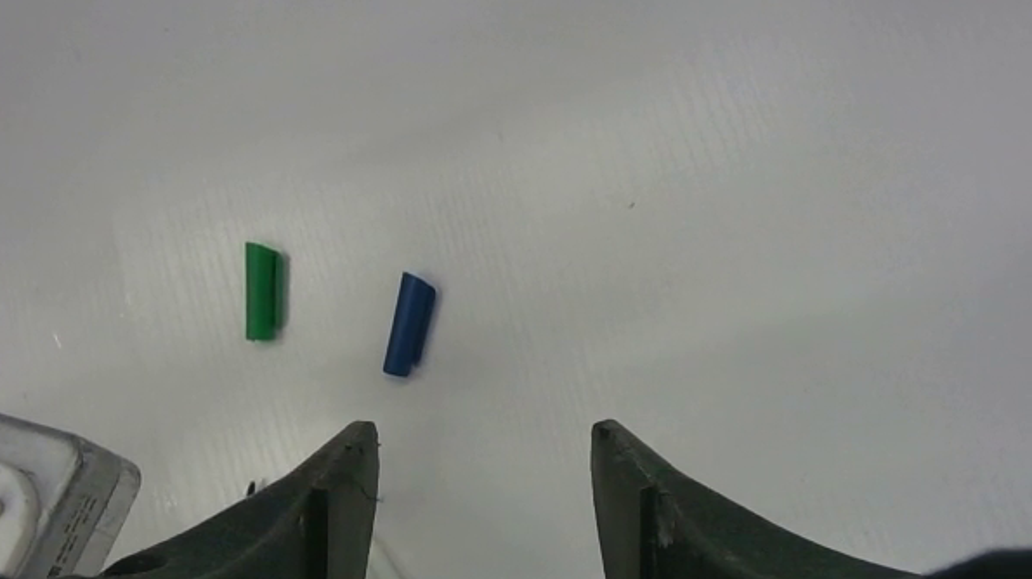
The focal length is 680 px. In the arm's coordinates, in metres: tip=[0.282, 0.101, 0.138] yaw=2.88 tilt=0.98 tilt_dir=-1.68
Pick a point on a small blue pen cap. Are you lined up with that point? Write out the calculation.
Small blue pen cap: at (417, 293)
Going straight down, the gripper lands at: (555, 424)
Gap right in the picture ≈ -0.053 m
Gap up in the picture ≈ 0.052 m
Picture right, in the arm's axes = (cos(yaw), sin(yaw)) = (cos(2.88), sin(2.88)) = (-0.966, 0.259)
Picture up, in the arm's axes = (-sin(yaw), cos(yaw)) = (-0.259, -0.966)
Move = gap right × picture right + gap up × picture up = -0.053 × (-0.966, 0.259) + 0.052 × (-0.259, -0.966) = (0.038, -0.064) m
Goal = tip + move = (0.282, 0.101) + (0.038, -0.064) = (0.320, 0.037) m
Distance to move = √(0.038² + (-0.064)²) = 0.074 m
Lined up (within 0.02 m)? 0.074 ≥ 0.02, so no
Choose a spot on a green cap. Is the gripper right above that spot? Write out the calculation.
Green cap: at (262, 262)
Going straight down, the gripper lands at: (555, 424)
Gap right in the picture ≈ -0.122 m
Gap up in the picture ≈ 0.068 m
Picture right, in the arm's axes = (cos(yaw), sin(yaw)) = (cos(2.88), sin(2.88)) = (-0.966, 0.259)
Picture up, in the arm's axes = (-sin(yaw), cos(yaw)) = (-0.259, -0.966)
Move = gap right × picture right + gap up × picture up = -0.122 × (-0.966, 0.259) + 0.068 × (-0.259, -0.966) = (0.100, -0.097) m
Goal = tip + move = (0.282, 0.101) + (0.100, -0.097) = (0.382, 0.004) m
Distance to move = √(0.100² + (-0.097)²) = 0.139 m
Lined up (within 0.02 m)? 0.139 ≥ 0.02, so no
